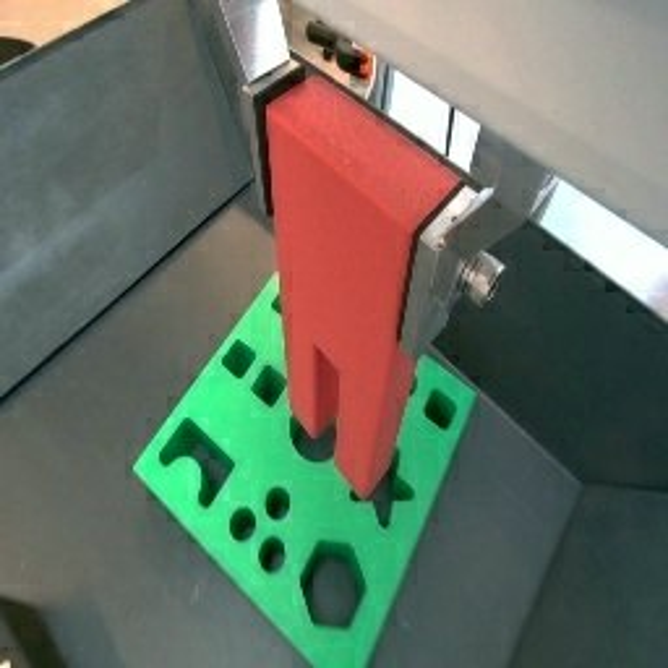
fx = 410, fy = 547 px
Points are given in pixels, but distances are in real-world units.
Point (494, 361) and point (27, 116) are 545mm apart.
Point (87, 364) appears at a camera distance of 456mm.
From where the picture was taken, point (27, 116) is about 443mm away.
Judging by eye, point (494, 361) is 430mm from the camera.
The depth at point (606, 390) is 361mm.
